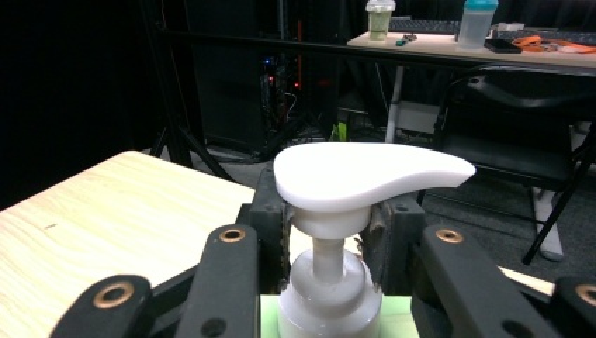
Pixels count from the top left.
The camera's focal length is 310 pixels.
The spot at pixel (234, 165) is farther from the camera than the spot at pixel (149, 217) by 53.0 in.
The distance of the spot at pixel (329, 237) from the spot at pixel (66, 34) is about 58.4 in.
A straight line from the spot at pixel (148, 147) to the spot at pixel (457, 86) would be 60.5 in long.
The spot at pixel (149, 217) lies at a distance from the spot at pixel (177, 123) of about 46.4 in.
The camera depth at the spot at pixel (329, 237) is 3.5 in.
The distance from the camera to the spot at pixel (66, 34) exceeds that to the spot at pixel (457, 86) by 10.8 in.
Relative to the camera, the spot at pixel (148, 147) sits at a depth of 66.9 in.
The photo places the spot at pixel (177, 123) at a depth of 61.2 in.
